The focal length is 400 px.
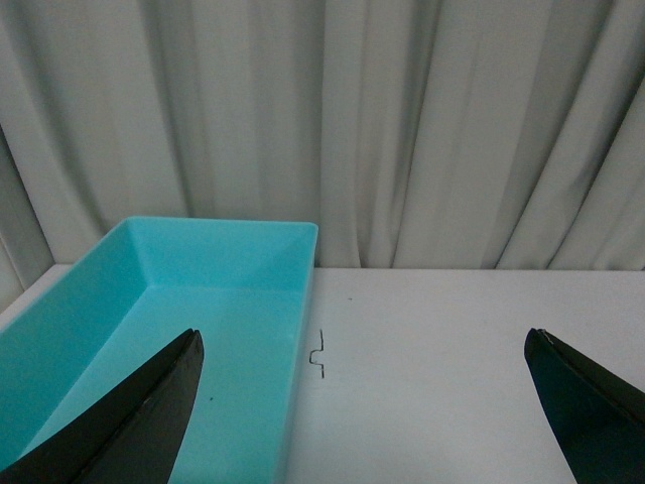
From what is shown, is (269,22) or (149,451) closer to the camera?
(149,451)

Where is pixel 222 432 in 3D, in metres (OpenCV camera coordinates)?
(-0.090, 0.165, 0.359)

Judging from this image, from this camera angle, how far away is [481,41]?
416 millimetres

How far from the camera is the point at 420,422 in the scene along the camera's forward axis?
0.376 m

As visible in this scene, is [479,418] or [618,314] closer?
[479,418]

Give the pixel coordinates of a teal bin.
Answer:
(223, 257)

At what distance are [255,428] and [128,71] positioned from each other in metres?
0.392

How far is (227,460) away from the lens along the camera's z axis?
0.338 m

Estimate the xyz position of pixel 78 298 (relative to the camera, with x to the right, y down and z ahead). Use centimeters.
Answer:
(-25.7, 5.4, 42.0)

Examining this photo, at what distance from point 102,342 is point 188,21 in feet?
1.191

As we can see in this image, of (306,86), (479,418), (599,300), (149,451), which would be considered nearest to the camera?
(149,451)

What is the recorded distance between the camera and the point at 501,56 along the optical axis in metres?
0.426

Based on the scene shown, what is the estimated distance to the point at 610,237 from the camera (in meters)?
0.551

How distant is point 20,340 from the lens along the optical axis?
346mm

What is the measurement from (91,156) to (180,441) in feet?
1.684

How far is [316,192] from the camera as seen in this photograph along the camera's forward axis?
526 millimetres

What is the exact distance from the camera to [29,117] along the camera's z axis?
1.502 ft

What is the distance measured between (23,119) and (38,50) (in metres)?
0.080
